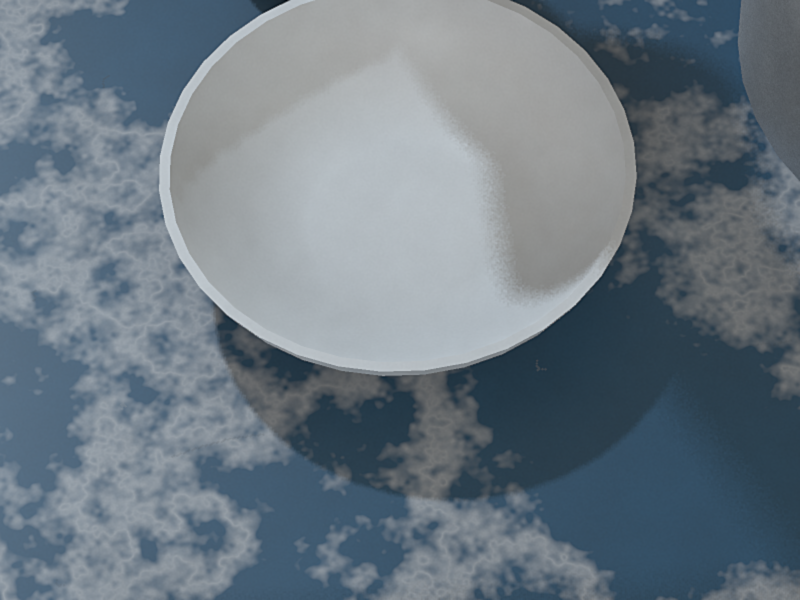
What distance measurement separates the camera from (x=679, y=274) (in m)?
0.863

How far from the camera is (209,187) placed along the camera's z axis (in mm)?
862

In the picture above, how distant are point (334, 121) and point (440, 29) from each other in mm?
42

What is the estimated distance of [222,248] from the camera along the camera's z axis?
33.60 inches

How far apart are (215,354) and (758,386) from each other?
15.4cm

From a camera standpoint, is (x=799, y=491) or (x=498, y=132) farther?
(x=498, y=132)

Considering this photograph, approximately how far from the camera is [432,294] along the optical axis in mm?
856

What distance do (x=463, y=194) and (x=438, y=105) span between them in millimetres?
31

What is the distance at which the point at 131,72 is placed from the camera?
0.905 meters

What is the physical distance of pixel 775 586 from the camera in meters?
0.809

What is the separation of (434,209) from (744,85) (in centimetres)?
10.4

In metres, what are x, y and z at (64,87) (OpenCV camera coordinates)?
(-0.101, -0.064, 0.902)

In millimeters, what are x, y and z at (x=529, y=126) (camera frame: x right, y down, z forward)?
(38, -51, 878)

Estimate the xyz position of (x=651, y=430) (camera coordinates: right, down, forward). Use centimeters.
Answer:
(7.0, 3.7, 83.6)

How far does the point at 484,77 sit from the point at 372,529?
148 millimetres

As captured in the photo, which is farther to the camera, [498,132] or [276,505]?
[498,132]

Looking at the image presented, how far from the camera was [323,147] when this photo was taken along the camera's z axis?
884 millimetres

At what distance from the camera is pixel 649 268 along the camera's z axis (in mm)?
864

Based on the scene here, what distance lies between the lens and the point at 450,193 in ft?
2.869

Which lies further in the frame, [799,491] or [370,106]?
[370,106]

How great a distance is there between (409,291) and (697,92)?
0.370 ft
